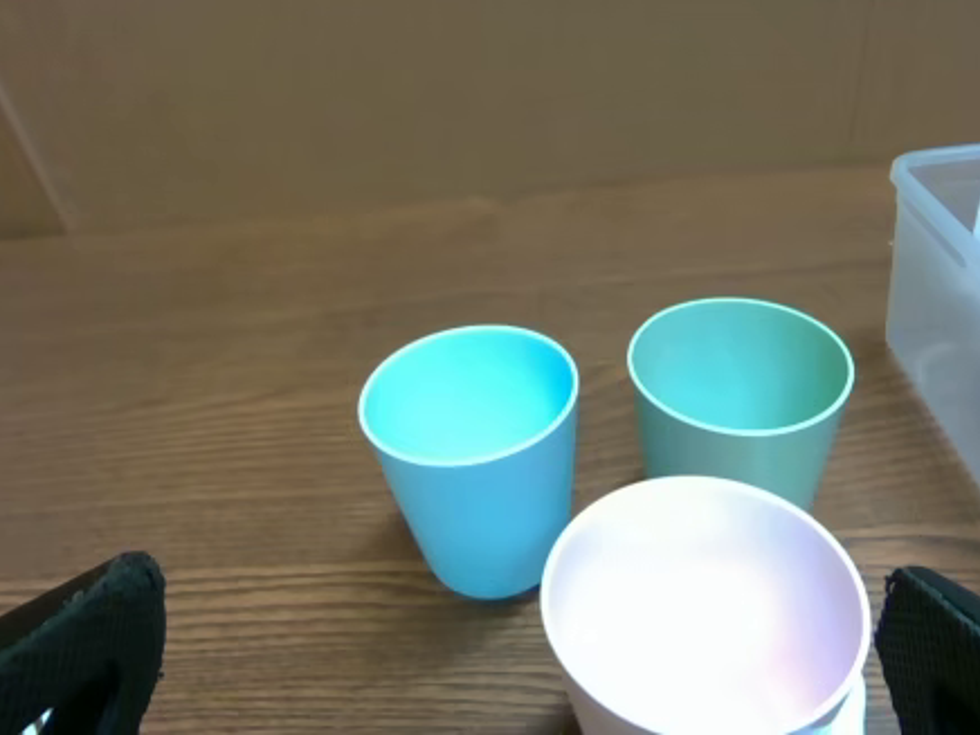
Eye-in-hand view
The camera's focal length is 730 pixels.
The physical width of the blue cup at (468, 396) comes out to 64mm.
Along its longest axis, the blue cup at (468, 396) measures 101mm.
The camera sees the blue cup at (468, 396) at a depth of 290mm.
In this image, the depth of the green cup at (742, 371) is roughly 294mm.
